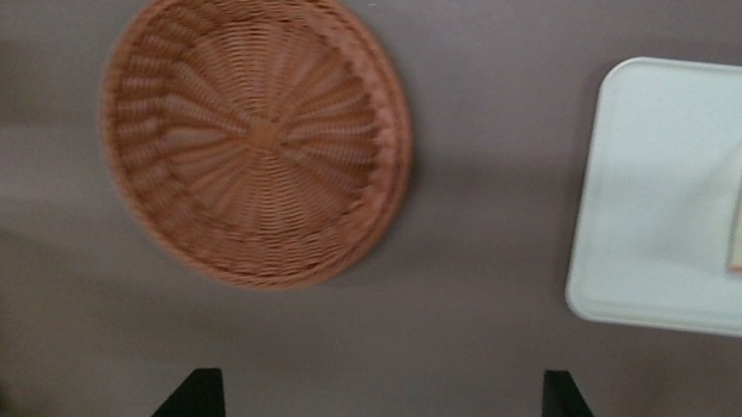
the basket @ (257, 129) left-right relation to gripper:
left
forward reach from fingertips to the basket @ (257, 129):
38.9 cm
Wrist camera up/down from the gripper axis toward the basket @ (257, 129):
up
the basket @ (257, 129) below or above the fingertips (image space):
above
